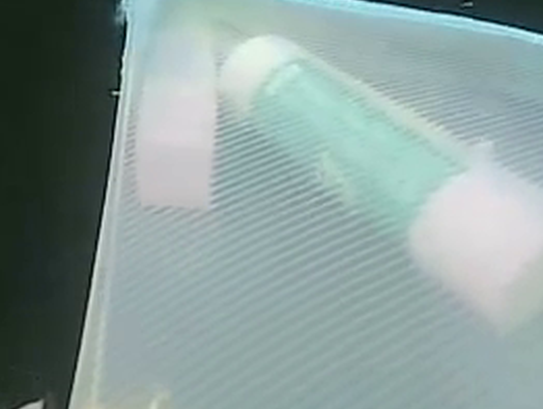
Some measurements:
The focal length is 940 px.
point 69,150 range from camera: 11 in
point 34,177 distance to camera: 11 in
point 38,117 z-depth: 11 in
